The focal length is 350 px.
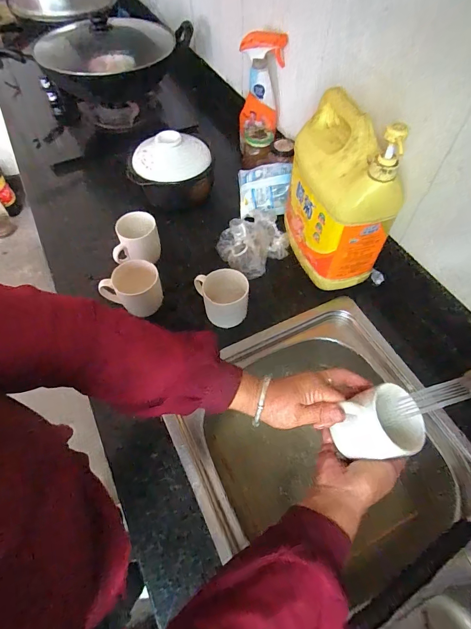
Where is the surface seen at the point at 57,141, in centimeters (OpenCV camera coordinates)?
(-57.5, -56.0, 112.4)

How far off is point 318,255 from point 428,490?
0.420 meters

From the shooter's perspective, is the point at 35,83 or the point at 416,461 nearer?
the point at 416,461

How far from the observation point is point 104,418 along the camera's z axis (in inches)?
20.83

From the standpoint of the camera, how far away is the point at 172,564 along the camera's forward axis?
1.447ft

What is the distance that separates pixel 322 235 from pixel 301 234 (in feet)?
0.232

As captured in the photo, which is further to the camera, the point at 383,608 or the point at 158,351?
the point at 383,608

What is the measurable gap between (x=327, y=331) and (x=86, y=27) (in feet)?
3.062

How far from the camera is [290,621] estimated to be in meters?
0.291

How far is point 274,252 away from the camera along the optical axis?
69.6cm

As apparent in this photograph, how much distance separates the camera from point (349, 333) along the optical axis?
627 millimetres

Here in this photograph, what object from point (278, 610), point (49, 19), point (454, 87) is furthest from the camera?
point (49, 19)

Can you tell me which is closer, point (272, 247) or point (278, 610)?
point (278, 610)

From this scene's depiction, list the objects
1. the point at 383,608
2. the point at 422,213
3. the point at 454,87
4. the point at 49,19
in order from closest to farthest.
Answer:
the point at 383,608 < the point at 454,87 < the point at 422,213 < the point at 49,19

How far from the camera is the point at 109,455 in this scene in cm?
51.4

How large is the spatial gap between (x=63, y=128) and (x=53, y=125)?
3.0 cm

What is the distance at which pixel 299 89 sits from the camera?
702mm

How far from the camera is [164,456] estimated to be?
1.668ft

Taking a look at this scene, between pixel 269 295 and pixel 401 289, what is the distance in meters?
0.246

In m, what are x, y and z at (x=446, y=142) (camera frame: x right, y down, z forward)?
(0.287, -0.234, 0.473)

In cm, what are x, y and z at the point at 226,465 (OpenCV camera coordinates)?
(-1.7, 26.7, 61.5)

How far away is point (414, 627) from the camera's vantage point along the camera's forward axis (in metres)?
0.530

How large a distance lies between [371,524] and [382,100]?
0.676 metres
